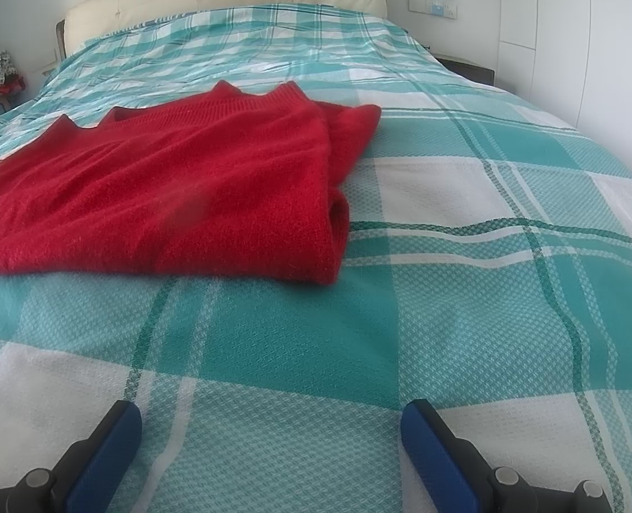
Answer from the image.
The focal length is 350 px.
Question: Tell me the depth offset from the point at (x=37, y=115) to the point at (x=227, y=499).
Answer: -601 mm

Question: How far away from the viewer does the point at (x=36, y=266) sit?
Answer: 142 mm

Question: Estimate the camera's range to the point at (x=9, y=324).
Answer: 120 mm

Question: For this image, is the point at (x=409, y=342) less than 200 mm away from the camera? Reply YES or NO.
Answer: YES

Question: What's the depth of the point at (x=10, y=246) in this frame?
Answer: 147 mm

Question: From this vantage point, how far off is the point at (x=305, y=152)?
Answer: 174 mm

